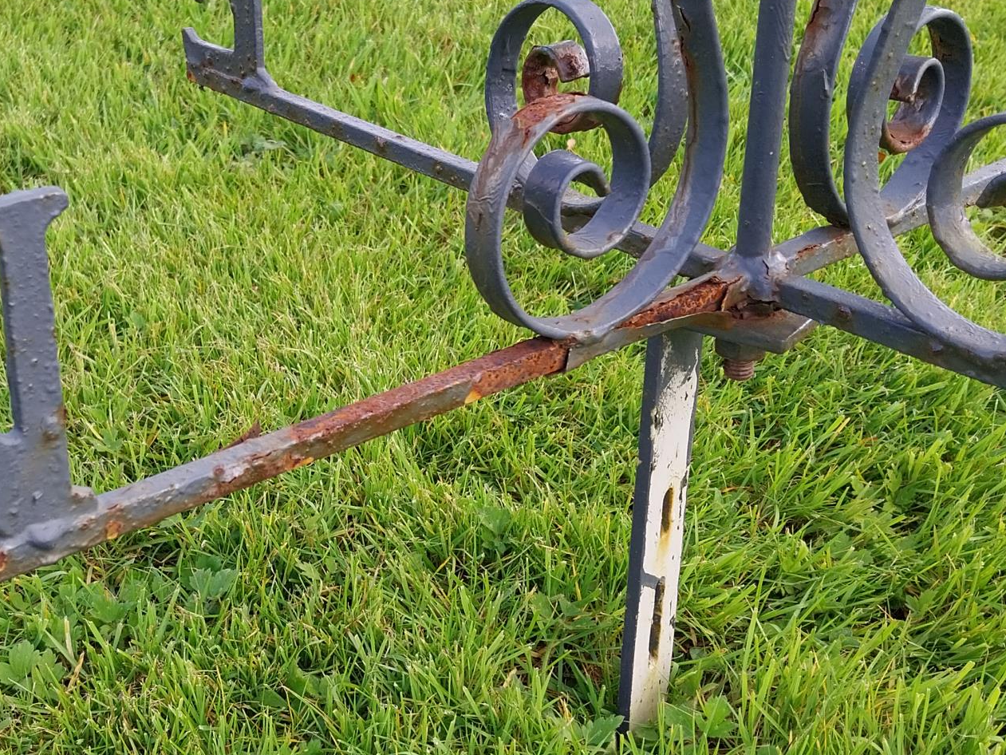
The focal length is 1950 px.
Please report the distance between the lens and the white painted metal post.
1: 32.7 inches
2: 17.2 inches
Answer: 1
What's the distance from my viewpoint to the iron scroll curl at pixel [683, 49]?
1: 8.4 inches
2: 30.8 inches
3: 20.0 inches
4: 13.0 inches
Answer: 2
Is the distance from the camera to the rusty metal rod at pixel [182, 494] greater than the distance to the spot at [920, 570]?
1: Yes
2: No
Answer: 2
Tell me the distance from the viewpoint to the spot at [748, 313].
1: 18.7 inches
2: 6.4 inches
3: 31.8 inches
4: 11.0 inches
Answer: 3
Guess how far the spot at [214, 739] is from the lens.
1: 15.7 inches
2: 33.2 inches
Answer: 2
